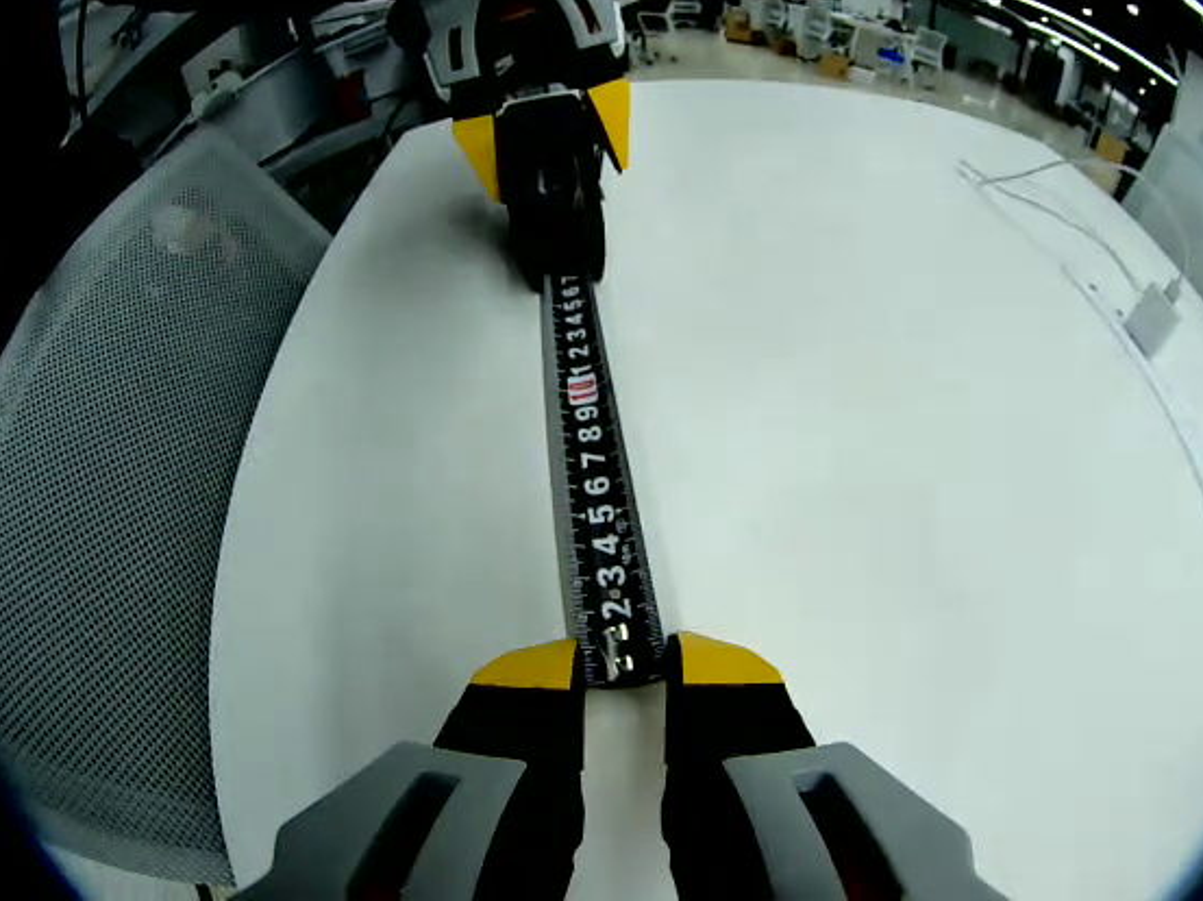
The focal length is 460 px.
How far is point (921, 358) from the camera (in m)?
0.17
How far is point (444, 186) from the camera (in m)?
0.31
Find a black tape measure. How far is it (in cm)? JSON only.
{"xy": [618, 634], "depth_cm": 11.3}
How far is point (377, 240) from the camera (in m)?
0.27
